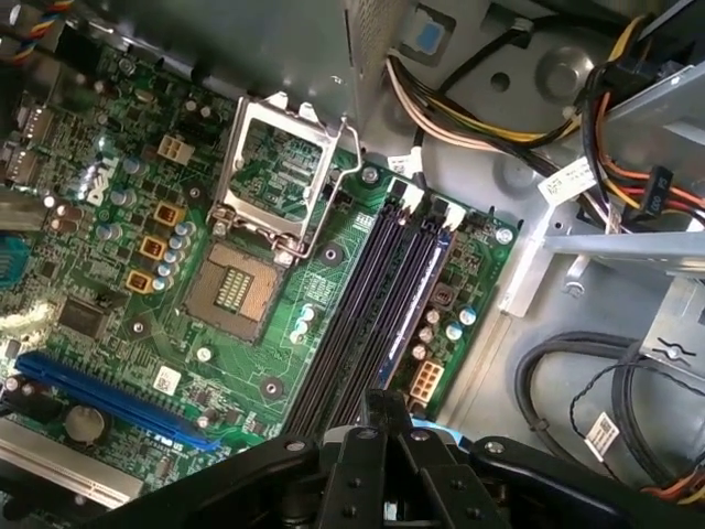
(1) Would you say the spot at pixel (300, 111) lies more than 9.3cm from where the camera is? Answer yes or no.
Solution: Yes
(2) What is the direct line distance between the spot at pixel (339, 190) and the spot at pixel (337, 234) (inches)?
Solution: 0.9
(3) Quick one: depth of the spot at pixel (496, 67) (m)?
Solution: 0.219
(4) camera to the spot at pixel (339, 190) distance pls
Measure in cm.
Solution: 20.6
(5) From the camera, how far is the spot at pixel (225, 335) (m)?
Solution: 0.222
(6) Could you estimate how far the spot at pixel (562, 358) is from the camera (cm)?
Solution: 23.2
